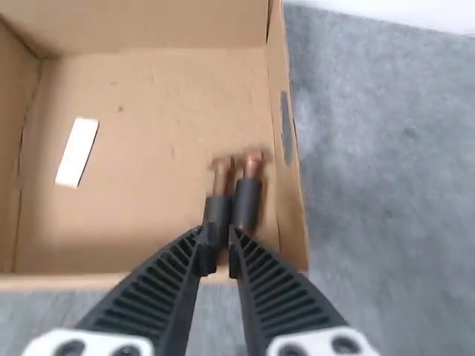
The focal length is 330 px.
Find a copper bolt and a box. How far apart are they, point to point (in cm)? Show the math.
Copper bolt: at (221, 166), depth ≈ 22.7 cm
Box: at (182, 79), depth ≈ 26.3 cm
Offset in the image plane ≈ 7.7 cm
Depth offset = 26.3 − 22.7 = 3.6 cm
Distance = √(offset in the image plane² + depth offset²) = √(7.7² + 3.6²) = 8.5 cm
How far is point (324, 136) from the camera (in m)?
0.249
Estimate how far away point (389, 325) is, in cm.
21.4
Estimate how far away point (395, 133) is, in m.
0.249
